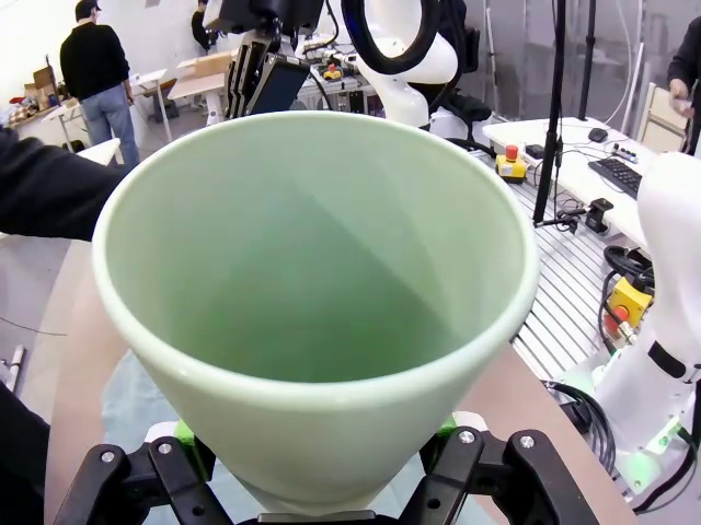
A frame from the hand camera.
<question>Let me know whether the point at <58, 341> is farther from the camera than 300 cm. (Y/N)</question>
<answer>N</answer>
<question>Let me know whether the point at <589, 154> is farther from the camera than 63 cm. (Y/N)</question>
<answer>Y</answer>
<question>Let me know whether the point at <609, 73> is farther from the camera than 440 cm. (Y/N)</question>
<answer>N</answer>
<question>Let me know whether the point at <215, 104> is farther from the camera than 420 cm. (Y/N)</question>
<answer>N</answer>
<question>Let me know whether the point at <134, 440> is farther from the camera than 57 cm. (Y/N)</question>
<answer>N</answer>
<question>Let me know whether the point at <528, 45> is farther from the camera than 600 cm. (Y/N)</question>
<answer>N</answer>
